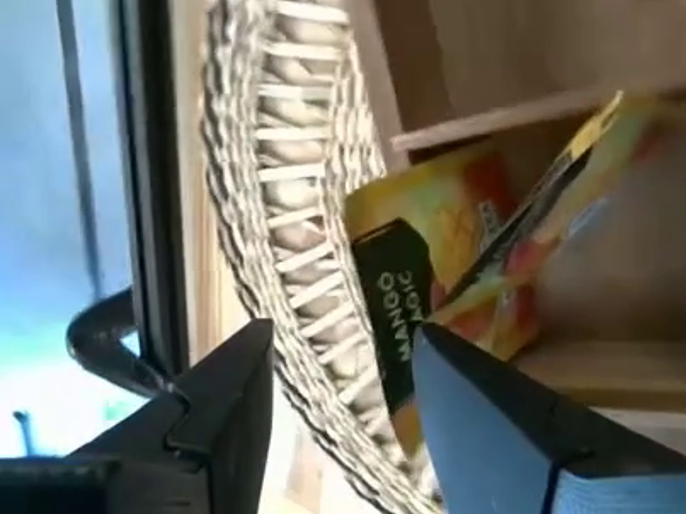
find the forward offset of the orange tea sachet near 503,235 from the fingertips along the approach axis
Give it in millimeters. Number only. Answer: 22
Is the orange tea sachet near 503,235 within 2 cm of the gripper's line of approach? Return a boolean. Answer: False
